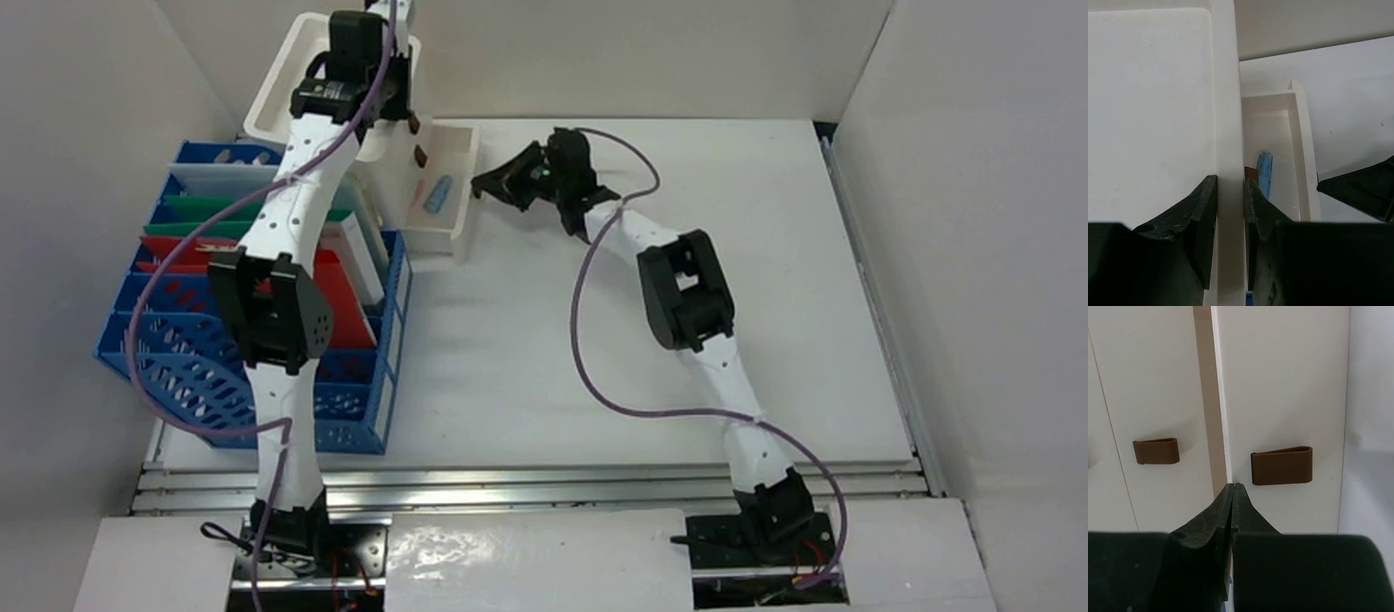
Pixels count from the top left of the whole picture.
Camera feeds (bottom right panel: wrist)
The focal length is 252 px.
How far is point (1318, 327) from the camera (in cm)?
13.9
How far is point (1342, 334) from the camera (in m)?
0.142
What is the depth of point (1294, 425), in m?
0.154
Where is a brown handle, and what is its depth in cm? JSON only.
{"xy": [1281, 464], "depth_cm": 15.5}
